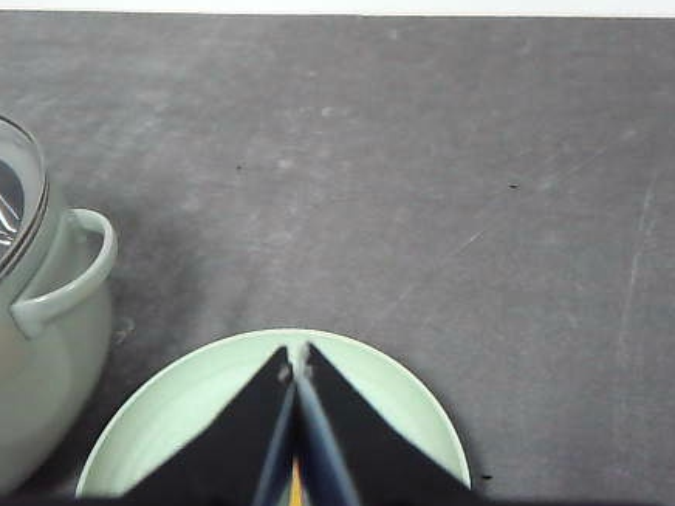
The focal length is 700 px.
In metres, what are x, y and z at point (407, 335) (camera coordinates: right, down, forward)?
(0.045, 0.052, 0.451)

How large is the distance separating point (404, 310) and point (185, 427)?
0.524 ft

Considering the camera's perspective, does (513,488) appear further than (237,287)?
No

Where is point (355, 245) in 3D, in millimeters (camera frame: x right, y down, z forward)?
(13, -6, 514)

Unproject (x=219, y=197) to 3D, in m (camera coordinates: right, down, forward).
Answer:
(-0.097, -0.046, 0.566)

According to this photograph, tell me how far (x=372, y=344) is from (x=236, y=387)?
0.09 m

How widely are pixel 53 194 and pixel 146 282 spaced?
0.467 ft

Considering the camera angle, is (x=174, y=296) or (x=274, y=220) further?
(x=274, y=220)

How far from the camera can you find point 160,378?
0.41m

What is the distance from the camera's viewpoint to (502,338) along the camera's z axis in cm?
44.5

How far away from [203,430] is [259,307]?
0.39 m

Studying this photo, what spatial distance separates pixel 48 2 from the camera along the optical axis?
862mm

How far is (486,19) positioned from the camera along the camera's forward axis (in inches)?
29.35

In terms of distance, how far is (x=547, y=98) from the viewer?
24.69 inches

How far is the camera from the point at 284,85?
2.241 ft

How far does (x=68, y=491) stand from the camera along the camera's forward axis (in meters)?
0.39

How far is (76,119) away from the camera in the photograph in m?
0.67

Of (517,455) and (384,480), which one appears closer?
(384,480)

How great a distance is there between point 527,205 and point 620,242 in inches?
2.72

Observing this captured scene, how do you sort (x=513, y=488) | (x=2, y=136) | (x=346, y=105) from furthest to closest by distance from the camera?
(x=346, y=105) > (x=2, y=136) > (x=513, y=488)

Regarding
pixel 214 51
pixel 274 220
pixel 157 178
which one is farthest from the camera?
pixel 214 51

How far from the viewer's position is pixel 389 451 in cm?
9.1

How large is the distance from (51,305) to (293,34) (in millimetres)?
514
